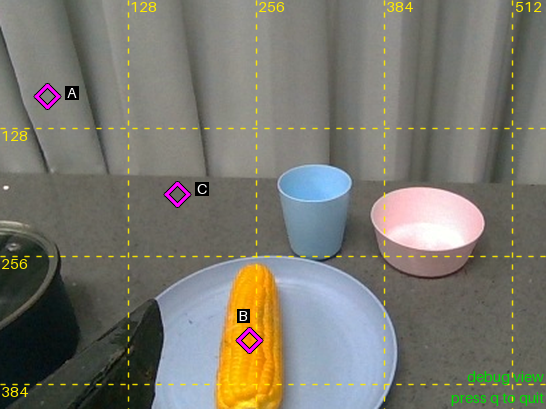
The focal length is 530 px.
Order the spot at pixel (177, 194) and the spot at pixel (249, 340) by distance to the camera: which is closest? the spot at pixel (249, 340)
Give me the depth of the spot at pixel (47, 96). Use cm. approx. 70.6 cm
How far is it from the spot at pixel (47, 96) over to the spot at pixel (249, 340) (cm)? approx. 46.8 cm
